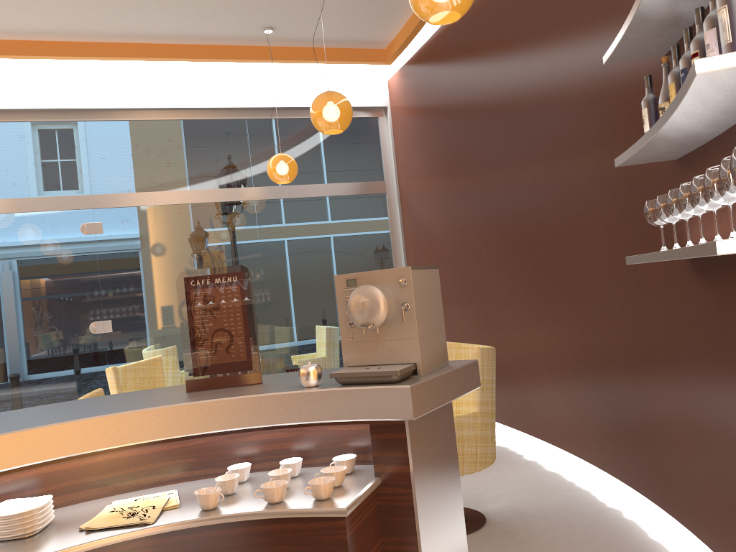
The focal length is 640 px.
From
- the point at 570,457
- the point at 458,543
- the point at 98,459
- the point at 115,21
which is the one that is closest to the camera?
the point at 98,459

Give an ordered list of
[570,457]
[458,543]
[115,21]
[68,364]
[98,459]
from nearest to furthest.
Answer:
1. [98,459]
2. [458,543]
3. [570,457]
4. [115,21]
5. [68,364]

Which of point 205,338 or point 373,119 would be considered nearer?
point 205,338

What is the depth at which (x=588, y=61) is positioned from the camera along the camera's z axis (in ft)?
11.9

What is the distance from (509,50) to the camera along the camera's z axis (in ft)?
15.7

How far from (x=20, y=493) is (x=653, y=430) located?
9.45ft

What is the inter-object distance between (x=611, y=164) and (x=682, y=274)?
0.93 metres

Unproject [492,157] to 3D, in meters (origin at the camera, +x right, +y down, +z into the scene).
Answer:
(1.03, -0.98, 5.27)

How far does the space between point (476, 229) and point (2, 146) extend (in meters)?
4.64

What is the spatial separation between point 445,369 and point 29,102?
5840 millimetres

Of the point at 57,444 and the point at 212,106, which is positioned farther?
the point at 212,106

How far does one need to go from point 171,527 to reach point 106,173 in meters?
5.55

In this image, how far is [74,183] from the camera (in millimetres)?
6409

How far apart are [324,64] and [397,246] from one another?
2183mm

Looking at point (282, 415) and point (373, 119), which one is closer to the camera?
point (282, 415)

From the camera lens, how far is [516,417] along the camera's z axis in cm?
530

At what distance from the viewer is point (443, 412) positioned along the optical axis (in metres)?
2.15

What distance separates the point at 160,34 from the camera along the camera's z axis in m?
6.04

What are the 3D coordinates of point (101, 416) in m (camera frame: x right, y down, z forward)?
(-0.77, 0.41, 1.85)

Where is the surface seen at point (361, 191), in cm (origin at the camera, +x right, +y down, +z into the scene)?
(-7, -98, 736)

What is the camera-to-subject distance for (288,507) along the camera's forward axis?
5.65ft

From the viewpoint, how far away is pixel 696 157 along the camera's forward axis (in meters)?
2.49

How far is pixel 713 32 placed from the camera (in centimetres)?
174
